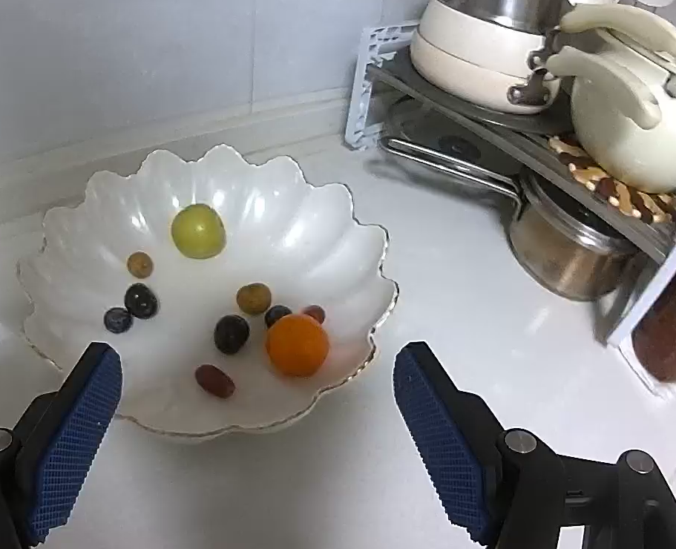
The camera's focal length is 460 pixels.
What's the distance to the surface at (95, 467) from the camera position (cm)? No need to be exact. Answer in a sentence.
Along the camera's viewing axis, the surface at (95, 467) is 26cm out.
I'm trying to tell which is farther from the camera, the white scalloped plate at (258, 195) or the reddish date at (214, 380). Answer in a sentence.
Between the white scalloped plate at (258, 195) and the reddish date at (214, 380), the object deeper in the scene is the white scalloped plate.
The cream kettle at (636, 135) is how far from the camera (cm)? No need to be exact. Answer in a sentence.
The cream kettle at (636, 135) has a depth from the camera of 32cm.
What depth would a depth sensor at the camera report for the yellow-green round fruit at (198, 231) (cm)? No need to be exact. Answer in a sentence.
The estimated depth of the yellow-green round fruit at (198, 231) from the camera is 36cm.
Please verify whether the lens is less than 20cm from the surface at (160, 82). (Y/N)
N
